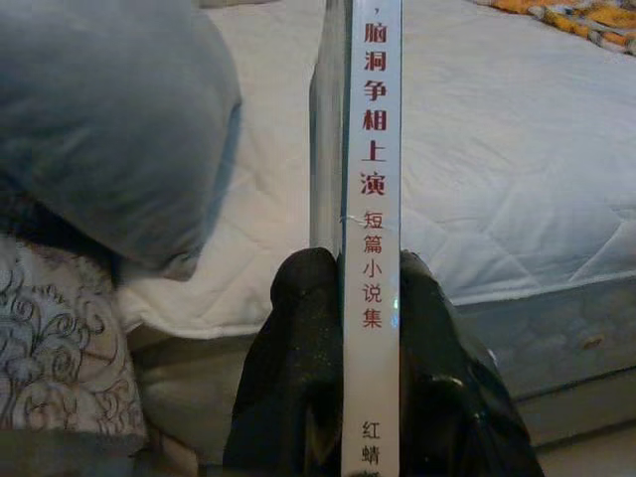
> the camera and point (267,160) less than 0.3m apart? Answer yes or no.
No
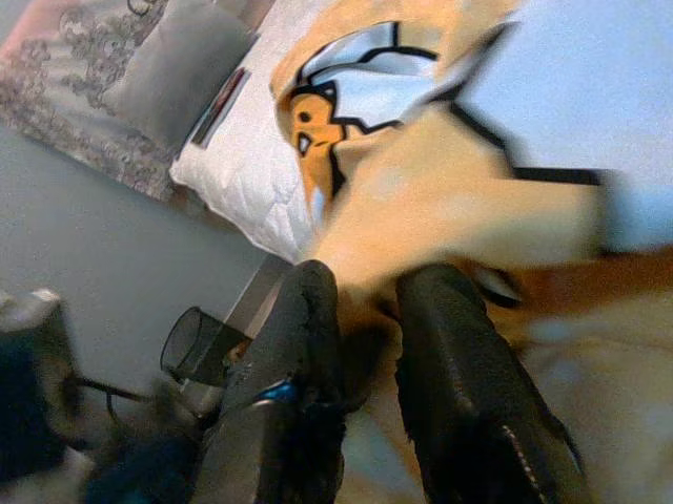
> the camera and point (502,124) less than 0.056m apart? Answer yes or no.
No
